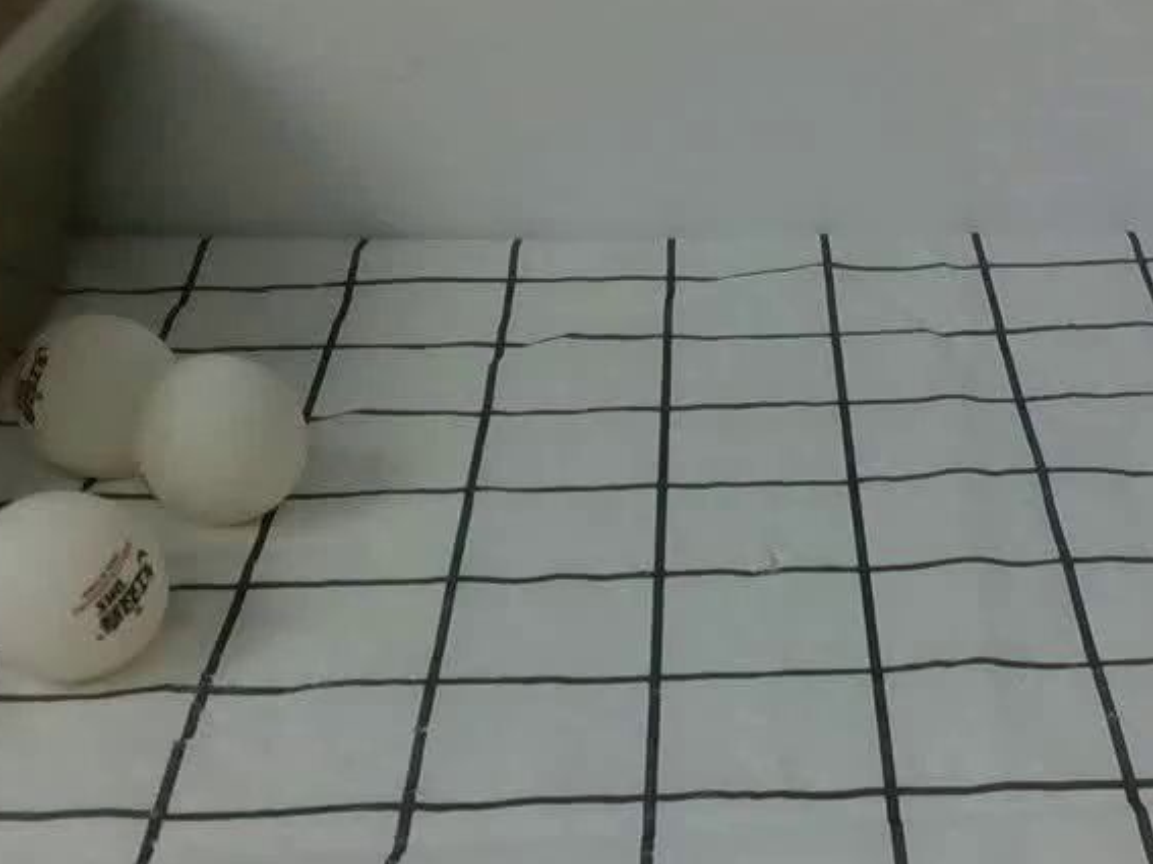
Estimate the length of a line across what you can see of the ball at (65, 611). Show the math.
Physical size ≈ 4.0 cm
Edges: (65, 490), (65, 684)
Size in pixels = 684 - 490 = 194 px
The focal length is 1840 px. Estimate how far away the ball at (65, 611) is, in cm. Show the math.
Depth = focal length · physical size / size in pixels = 1840 · 4.0 / 194 = 37.9 cm
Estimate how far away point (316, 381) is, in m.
0.508
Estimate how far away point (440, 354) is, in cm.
52.0
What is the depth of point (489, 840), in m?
0.355
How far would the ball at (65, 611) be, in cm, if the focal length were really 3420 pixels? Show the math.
Depth = focal length · physical size / size in pixels = 3420 · 4.0 / 194 = 70.5 cm
